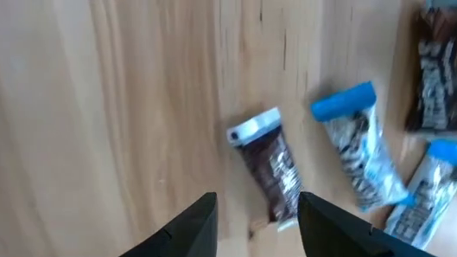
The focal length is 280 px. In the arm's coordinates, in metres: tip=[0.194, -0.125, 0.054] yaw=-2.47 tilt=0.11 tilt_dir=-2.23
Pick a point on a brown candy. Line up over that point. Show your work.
Brown candy: at (269, 176)
Going straight down, the gripper lands at: (243, 154)
Offset right in the image: about 0.016 m
Offset up in the image: about -0.014 m
Image right, in the arm's axes = (cos(yaw), sin(yaw)) = (cos(-2.47), sin(-2.47)) = (-0.783, -0.622)
Image up, in the arm's axes = (-sin(yaw), cos(yaw)) = (0.622, -0.783)
Move = offset right * image right + offset up * image up = 0.016 * (-0.783, -0.622) + (-0.014) * (0.622, -0.783) = (-0.021, 0.001) m
Goal = tip + move = (0.194, -0.125) + (-0.021, 0.001) = (0.173, -0.124) m
Length of the move = sqrt((-0.021)^2 + 0.001^2) = 0.021 m
Lined up already (within 0.02 m)? 0.021 >= 0.02, so no
